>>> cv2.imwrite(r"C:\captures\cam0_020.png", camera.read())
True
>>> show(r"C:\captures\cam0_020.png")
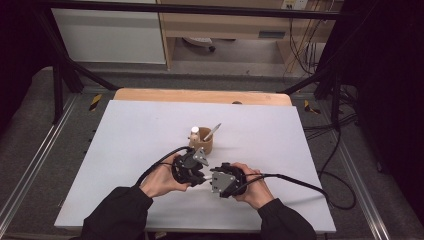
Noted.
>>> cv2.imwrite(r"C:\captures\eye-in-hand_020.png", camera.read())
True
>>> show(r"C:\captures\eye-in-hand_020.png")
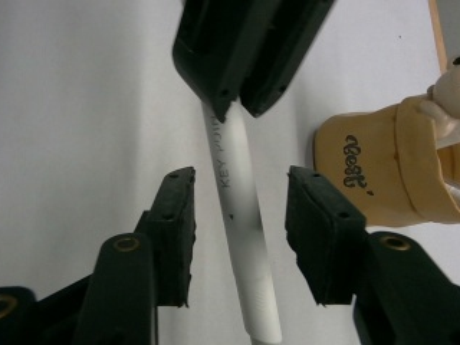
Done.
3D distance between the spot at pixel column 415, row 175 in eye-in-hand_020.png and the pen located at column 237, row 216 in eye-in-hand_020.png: 116 mm
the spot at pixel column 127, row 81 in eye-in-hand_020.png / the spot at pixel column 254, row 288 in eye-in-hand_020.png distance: 115 mm
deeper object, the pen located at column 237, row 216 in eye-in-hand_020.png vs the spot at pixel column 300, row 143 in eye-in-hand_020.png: The spot at pixel column 300, row 143 in eye-in-hand_020.png
